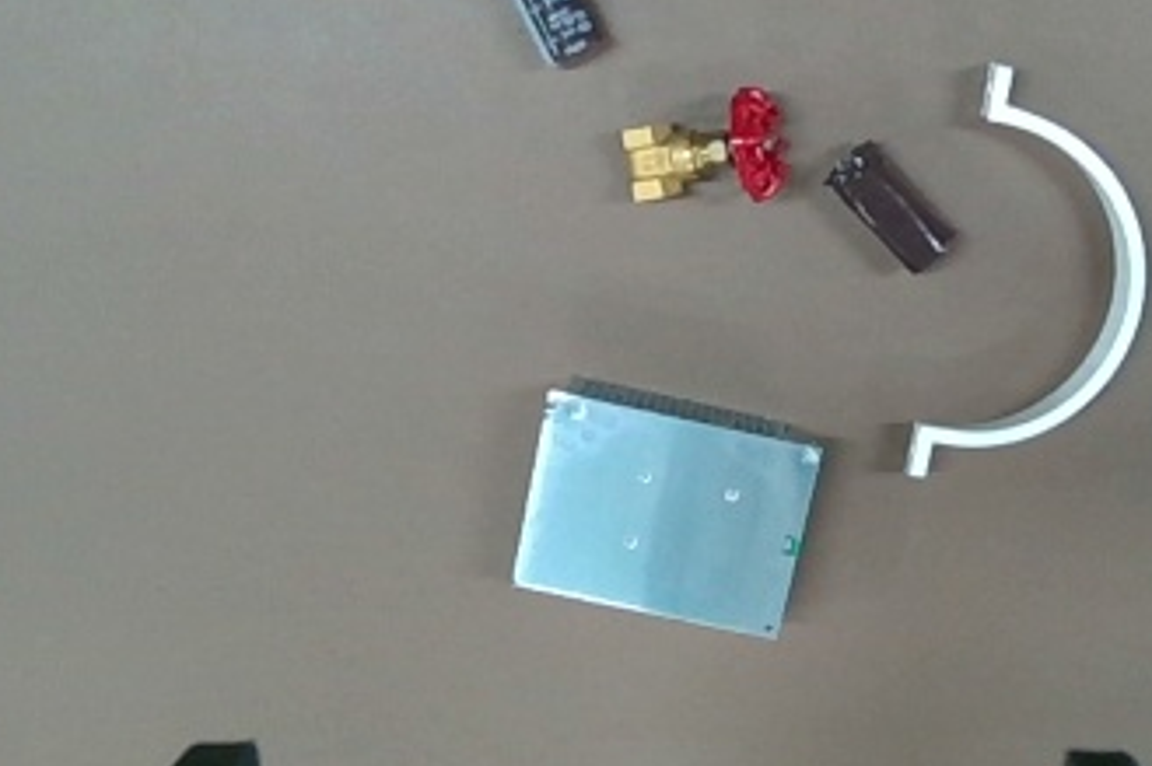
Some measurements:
Query: In the picture, would the grey metal box at (670, 508) be moved right or left to get to the white curved bracket?
Result: right
Query: Considering only the vertical axis of the image, is the white curved bracket down or up from the grey metal box at (670, 508)?
Result: up
Query: Is the gripper opening of 170 mm wide enough to fit around the grey metal box at (670, 508)?
Result: Yes
Query: To land on the red-handled valve, should the white curved bracket move up or down on screen?
Result: up
Query: Seen in the photo, is the white curved bracket positioned left or right of the red-handled valve?
Result: right
